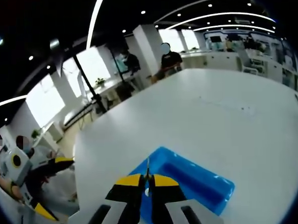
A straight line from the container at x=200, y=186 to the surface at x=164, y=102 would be 0.4 m long.
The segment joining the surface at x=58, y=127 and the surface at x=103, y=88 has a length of 2.6 m.
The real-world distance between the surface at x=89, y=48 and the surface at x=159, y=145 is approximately 4.5 m.
